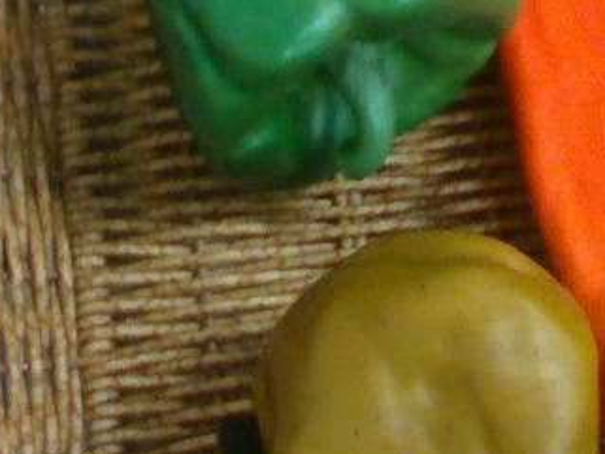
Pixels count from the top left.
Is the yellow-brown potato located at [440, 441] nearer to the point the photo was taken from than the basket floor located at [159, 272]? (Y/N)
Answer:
Y.
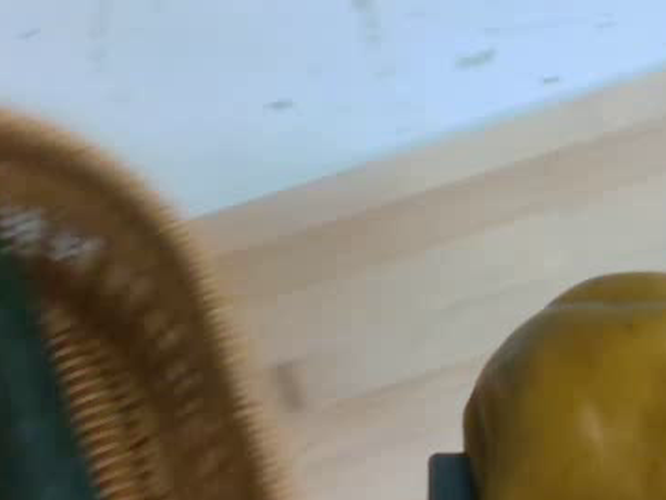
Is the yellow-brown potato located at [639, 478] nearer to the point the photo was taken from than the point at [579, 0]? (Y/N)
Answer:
Y.
